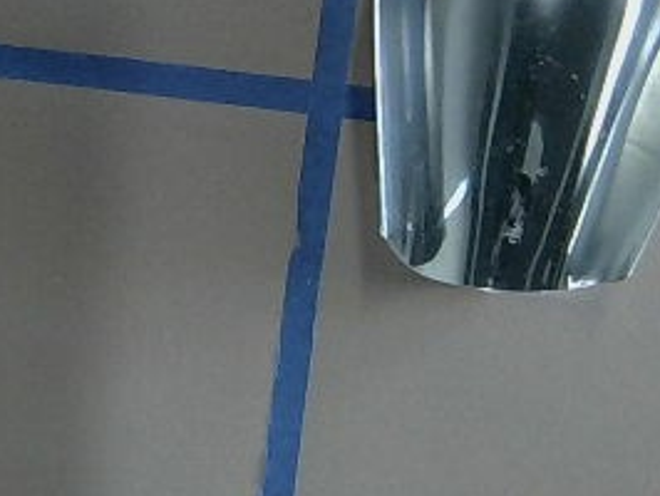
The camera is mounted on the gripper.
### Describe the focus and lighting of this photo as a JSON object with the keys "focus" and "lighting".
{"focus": "slightly soft", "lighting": "dim and uneven, with bright reflections"}

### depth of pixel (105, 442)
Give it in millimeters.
338

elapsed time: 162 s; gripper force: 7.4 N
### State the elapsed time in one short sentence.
The elapsed time is 162 s.

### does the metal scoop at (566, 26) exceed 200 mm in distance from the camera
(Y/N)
Y.

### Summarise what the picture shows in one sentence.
A shiny, curved metal object is at the upper right over a grey-brown surface marked with two crossing strips of blue tape.

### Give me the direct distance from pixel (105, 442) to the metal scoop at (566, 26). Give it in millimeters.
174

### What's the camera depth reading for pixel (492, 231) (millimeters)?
326

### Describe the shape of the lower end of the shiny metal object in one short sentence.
Its lower end is a curved, rounded edge.

